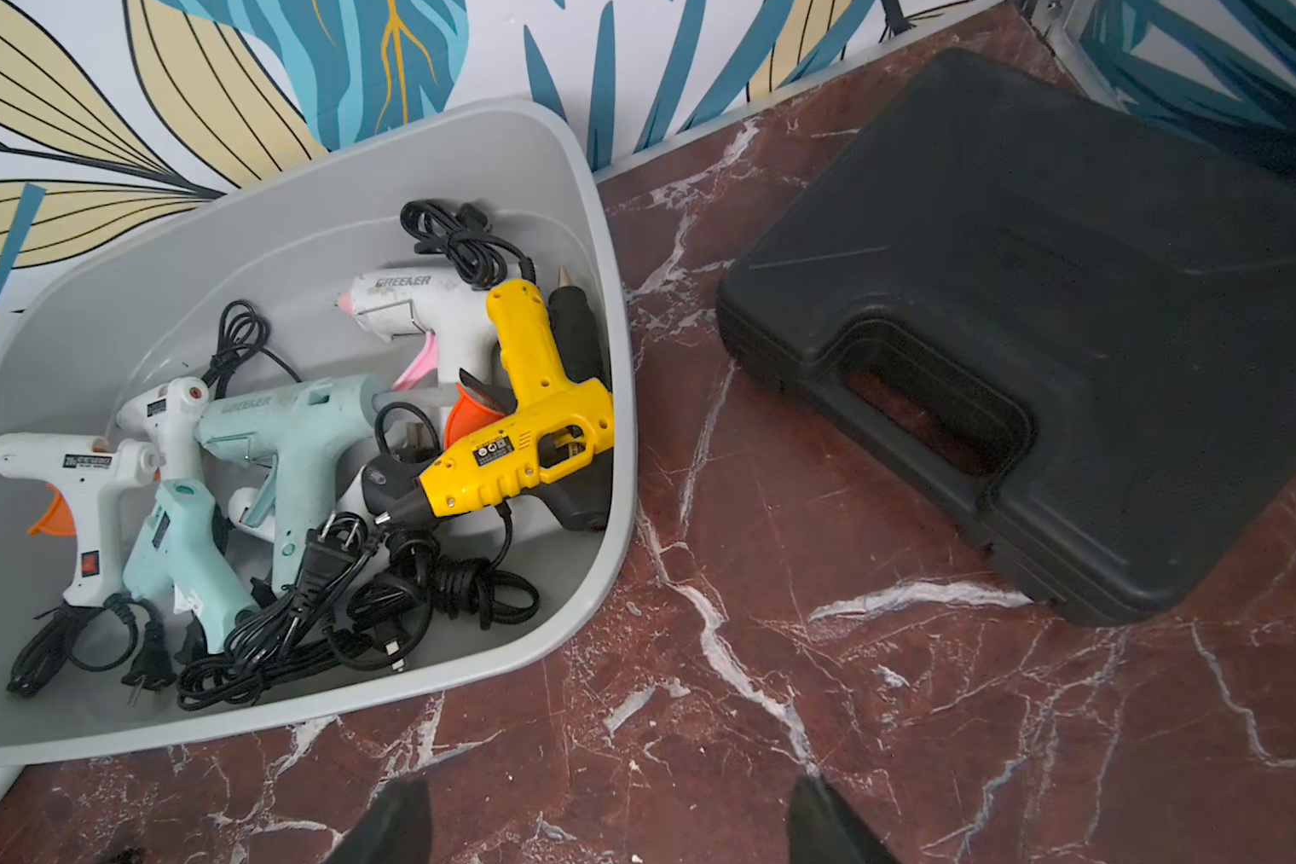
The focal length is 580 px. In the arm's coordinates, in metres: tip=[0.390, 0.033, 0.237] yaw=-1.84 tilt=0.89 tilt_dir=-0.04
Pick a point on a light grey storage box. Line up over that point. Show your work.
Light grey storage box: at (598, 246)
Where the gripper would land: (723, 764)
Gap right in the picture ≈ -0.038 m
Gap up in the picture ≈ 0.232 m
Picture right, in the arm's axes = (cos(yaw), sin(yaw)) = (cos(-1.84), sin(-1.84)) = (-0.266, -0.964)
Picture up, in the arm's axes = (-sin(yaw), cos(yaw)) = (0.964, -0.266)
Move = gap right * picture right + gap up * picture up = -0.038 * (-0.266, -0.964) + 0.232 * (0.964, -0.266) = (0.234, -0.025) m
Goal = tip + move = (0.390, 0.033) + (0.234, -0.025) = (0.624, 0.008) m
Length of the move = sqrt(0.234^2 + (-0.025)^2) = 0.235 m
Lined up already (within 0.02 m)? 0.235 >= 0.02, so no
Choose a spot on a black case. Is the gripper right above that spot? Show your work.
Black case: at (1039, 314)
Where the gripper would land: (723, 764)
Gap right in the picture ≈ 0.157 m
Gap up in the picture ≈ 0.173 m
Picture right, in the arm's axes = (cos(yaw), sin(yaw)) = (cos(-1.84), sin(-1.84)) = (-0.266, -0.964)
Picture up, in the arm's axes = (-sin(yaw), cos(yaw)) = (0.964, -0.266)
Move = gap right * picture right + gap up * picture up = 0.157 * (-0.266, -0.964) + 0.173 * (0.964, -0.266) = (0.125, -0.197) m
Goal = tip + move = (0.390, 0.033) + (0.125, -0.197) = (0.515, -0.164) m
Length of the move = sqrt(0.125^2 + (-0.197)^2) = 0.233 m
Lined up (within 0.02 m)? 0.233 >= 0.02, so no
